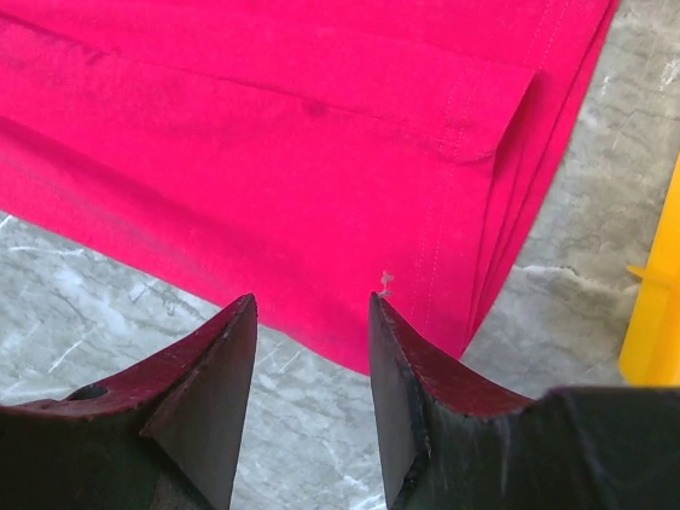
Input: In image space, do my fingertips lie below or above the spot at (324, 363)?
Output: Above
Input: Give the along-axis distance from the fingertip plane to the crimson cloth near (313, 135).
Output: 9.2 centimeters
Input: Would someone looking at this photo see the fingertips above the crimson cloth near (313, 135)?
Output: No
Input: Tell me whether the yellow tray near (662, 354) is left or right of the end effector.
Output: Right
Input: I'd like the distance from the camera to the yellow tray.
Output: 14.9 centimeters
